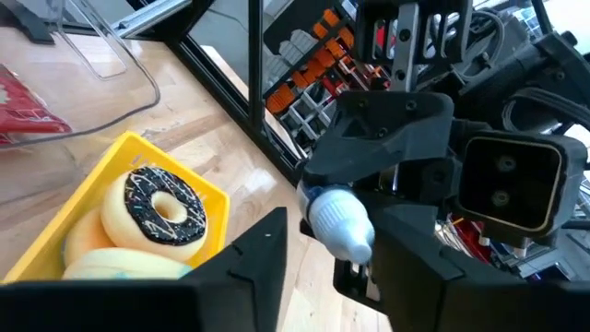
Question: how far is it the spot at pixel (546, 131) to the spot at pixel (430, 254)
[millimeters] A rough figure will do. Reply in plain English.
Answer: ~193 millimetres

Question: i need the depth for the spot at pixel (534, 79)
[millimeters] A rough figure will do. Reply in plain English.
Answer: 188 millimetres, roughly.

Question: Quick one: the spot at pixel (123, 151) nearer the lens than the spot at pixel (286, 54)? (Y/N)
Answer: Y

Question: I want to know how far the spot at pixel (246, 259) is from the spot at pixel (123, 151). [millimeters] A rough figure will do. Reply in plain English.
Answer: I get 215 millimetres.

